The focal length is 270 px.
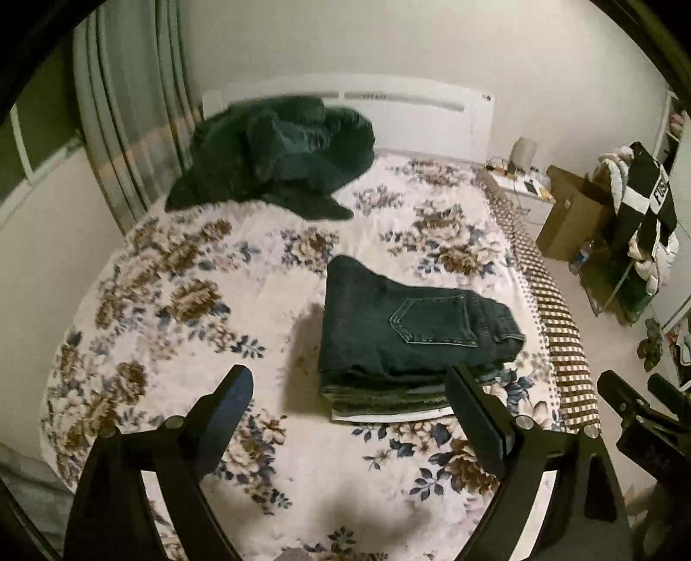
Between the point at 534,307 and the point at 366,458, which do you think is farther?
the point at 534,307

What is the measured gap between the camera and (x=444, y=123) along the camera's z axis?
1.310 meters

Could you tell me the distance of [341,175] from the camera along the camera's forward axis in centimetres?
112.6

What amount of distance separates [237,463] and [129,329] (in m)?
0.477

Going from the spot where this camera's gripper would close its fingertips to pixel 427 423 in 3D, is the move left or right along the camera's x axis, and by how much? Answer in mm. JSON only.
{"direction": "right", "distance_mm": 158}

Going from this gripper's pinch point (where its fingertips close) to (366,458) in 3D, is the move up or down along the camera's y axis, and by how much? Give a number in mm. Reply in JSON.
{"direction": "down", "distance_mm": 262}

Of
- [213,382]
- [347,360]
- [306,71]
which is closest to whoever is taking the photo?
[347,360]

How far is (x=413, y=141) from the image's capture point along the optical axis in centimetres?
144.3

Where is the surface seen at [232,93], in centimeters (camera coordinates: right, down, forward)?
(-74.8, -133.1, 128.3)

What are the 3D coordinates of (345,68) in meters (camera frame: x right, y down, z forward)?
(0.009, -1.323, 1.154)

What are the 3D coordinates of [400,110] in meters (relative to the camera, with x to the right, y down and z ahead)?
(0.344, -1.100, 1.303)

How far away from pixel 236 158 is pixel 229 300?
2.311ft

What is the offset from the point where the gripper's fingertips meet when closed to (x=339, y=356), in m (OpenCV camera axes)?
(-0.006, 0.052, 0.221)

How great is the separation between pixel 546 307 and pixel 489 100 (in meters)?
1.350

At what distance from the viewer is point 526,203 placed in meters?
1.294

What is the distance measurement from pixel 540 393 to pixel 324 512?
1.715 feet

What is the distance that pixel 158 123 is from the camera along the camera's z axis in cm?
103.7

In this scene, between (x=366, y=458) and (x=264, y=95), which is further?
(x=264, y=95)

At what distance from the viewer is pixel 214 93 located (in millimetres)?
1271

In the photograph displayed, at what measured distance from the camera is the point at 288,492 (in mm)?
361

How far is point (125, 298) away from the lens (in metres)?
0.611

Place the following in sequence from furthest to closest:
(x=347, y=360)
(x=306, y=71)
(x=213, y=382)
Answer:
1. (x=306, y=71)
2. (x=213, y=382)
3. (x=347, y=360)

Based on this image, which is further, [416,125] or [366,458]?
[416,125]

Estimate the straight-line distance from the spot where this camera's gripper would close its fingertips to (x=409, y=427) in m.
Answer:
0.393

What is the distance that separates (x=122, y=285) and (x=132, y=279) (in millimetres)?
43

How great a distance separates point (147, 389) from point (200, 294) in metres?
0.290

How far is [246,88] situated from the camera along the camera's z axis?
49.62 inches
